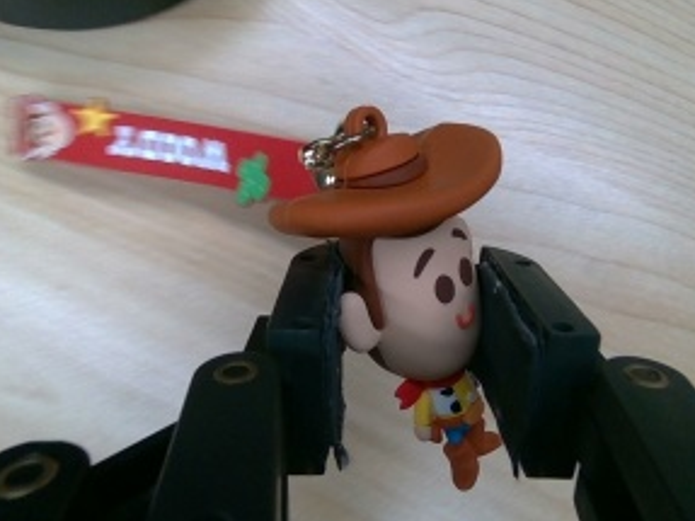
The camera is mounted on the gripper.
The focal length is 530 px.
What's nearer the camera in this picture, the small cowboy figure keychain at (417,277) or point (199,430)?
point (199,430)
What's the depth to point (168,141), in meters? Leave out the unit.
0.154
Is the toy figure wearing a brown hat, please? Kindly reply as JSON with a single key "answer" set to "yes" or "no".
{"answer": "yes"}
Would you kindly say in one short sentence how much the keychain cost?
I can't tell what the keychain cost from the photo.
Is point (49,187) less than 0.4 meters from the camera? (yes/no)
Yes
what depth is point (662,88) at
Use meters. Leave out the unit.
0.171
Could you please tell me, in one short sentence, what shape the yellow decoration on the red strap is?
The yellow decoration is shaped like a star.
